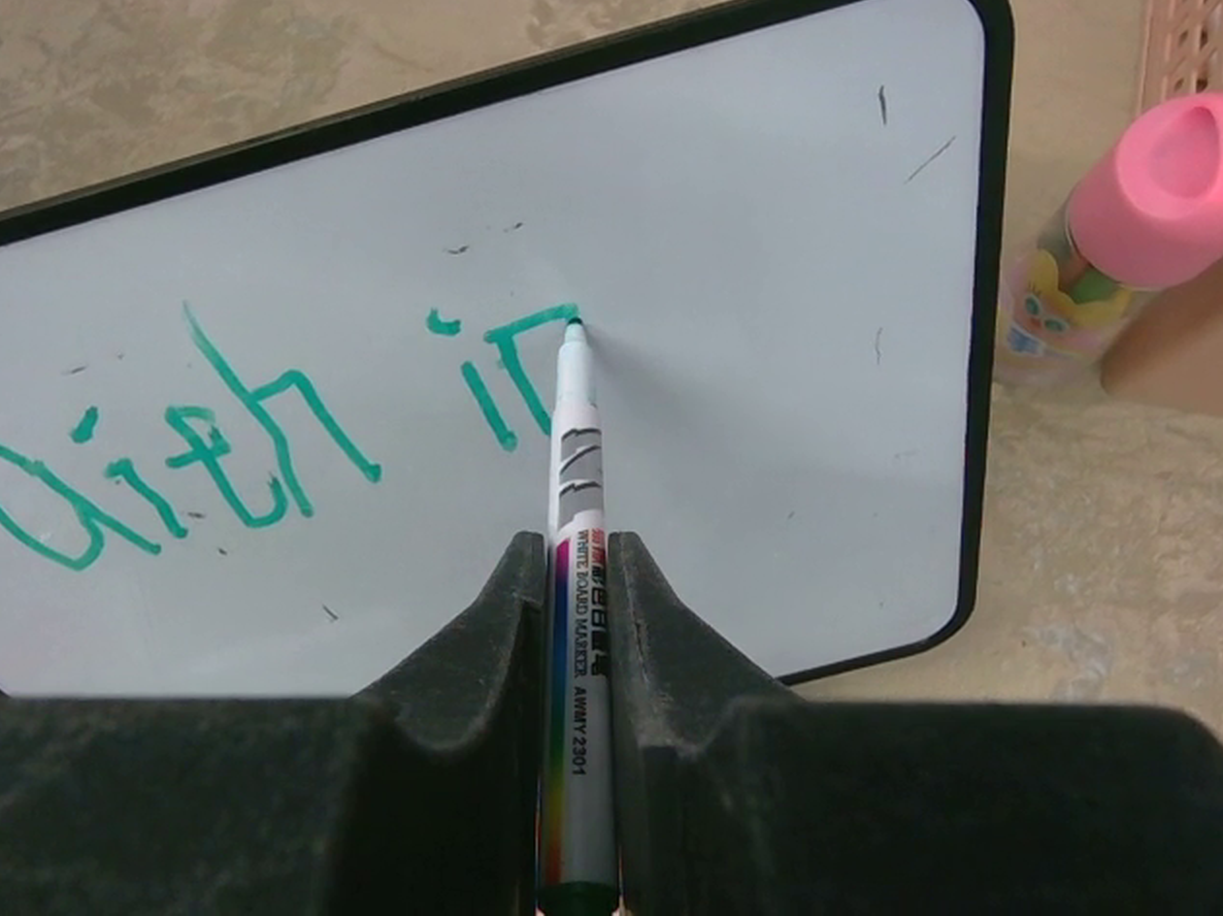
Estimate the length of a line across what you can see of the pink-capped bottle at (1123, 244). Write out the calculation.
True size ≈ 3.6 cm
Opposite edges: (1077, 187), (1159, 288)
Size in pixels = sqrt((1159 - 1077)^2 + (288 - 187)^2) = 130 px
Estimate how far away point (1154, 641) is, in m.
0.303
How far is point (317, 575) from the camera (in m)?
0.231
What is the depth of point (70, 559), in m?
0.219
